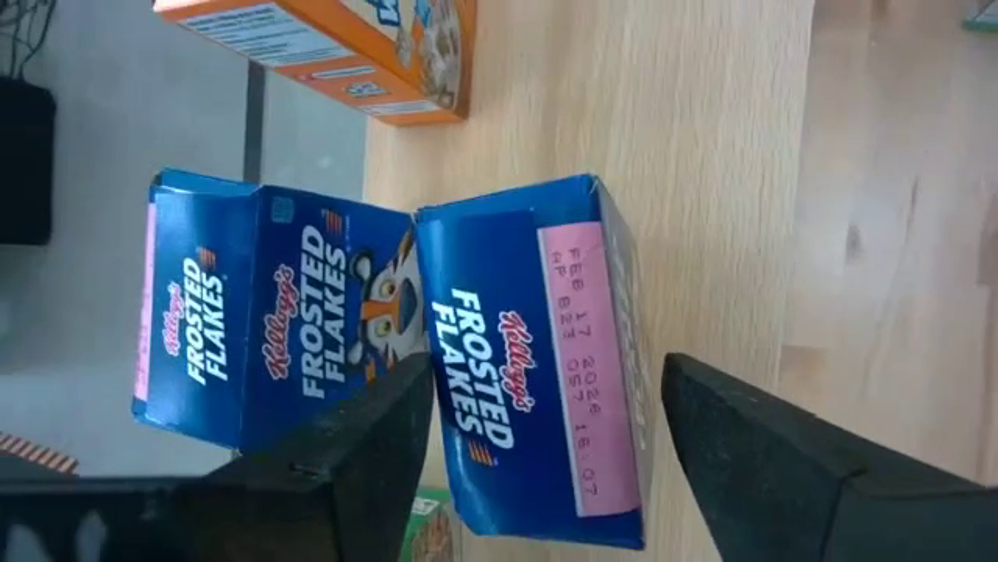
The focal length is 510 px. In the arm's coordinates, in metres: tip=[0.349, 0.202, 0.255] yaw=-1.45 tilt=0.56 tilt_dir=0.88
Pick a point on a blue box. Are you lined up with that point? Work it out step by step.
Blue box: at (523, 397)
Where the gripper would land: (550, 373)
Gap right in the image ~ 0.000 m
Gap up in the image ~ -0.003 m
Image right, in the arm's axes = (cos(yaw), sin(yaw)) = (cos(-1.45), sin(-1.45)) = (0.121, -0.993)
Image up, in the arm's axes = (-sin(yaw), cos(yaw)) = (0.993, 0.121)
Move = gap right * image right + gap up * image up = 0.000 * (0.121, -0.993) + (-0.003) * (0.993, 0.121) = (-0.003, 0.000) m
Target = tip + move = (0.349, 0.202) + (-0.003, 0.000) = (0.346, 0.202) m
Distance to move = sqrt((-0.003)**2 + 0.000**2) = 0.003 m
Lined up (within 0.02 m)? 0.003 < 0.02, so yes
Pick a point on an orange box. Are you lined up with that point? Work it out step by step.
Orange box: at (337, 56)
Where the gripper would land: (550, 373)
Gap right in the image ~ -0.078 m
Gap up in the image ~ 0.097 m
Image right, in the arm's axes = (cos(yaw), sin(yaw)) = (cos(-1.45), sin(-1.45)) = (0.121, -0.993)
Image up, in the arm's axes = (-sin(yaw), cos(yaw)) = (0.993, 0.121)
Move = gap right * image right + gap up * image up = -0.078 * (0.121, -0.993) + 0.097 * (0.993, 0.121) = (0.087, 0.089) m
Target = tip + move = (0.349, 0.202) + (0.087, 0.089) = (0.436, 0.291) m
Distance to move = sqrt(0.087**2 + 0.089**2) = 0.124 m
Lined up (within 0.02 m)? 0.124 >= 0.02, so no
